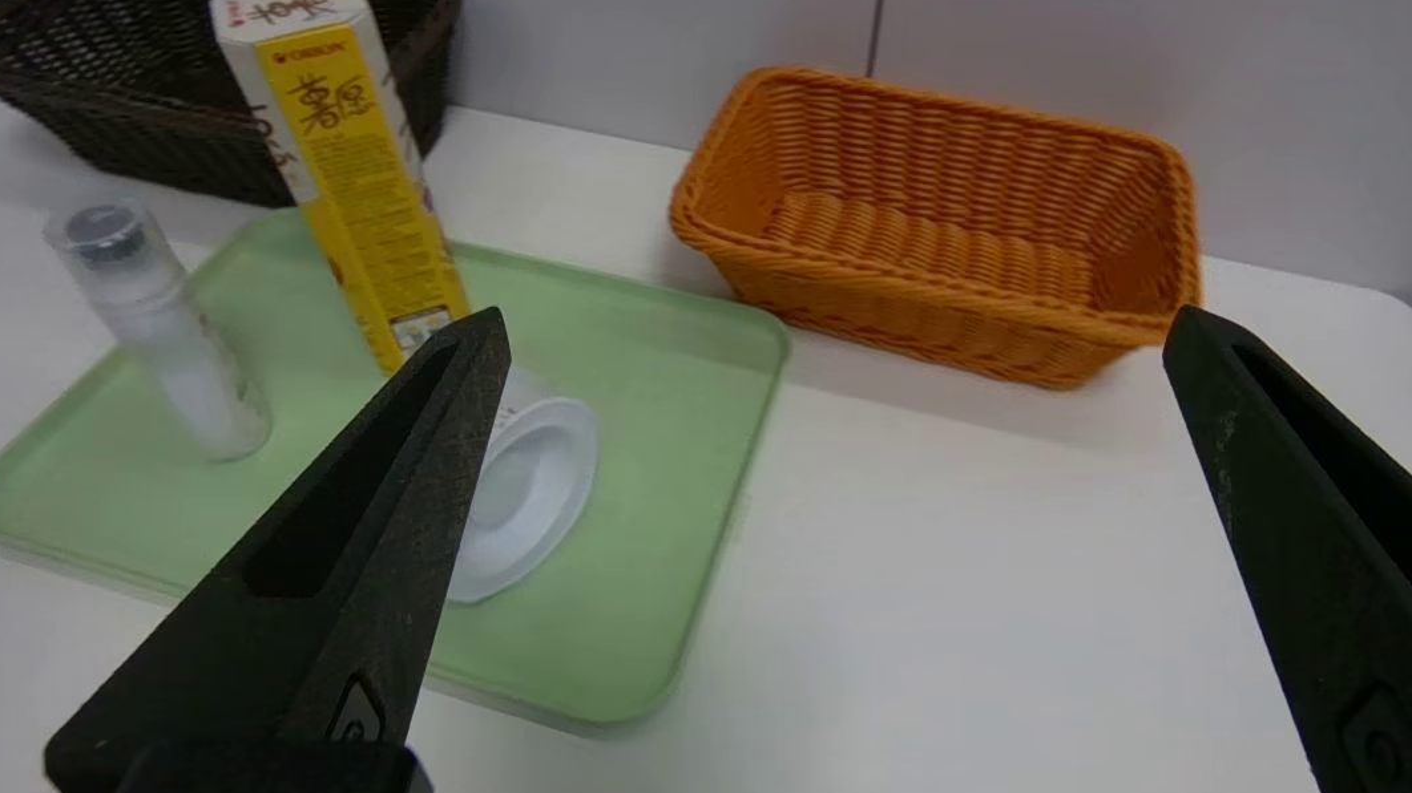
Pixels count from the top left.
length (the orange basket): 289 mm
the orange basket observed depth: 489 mm
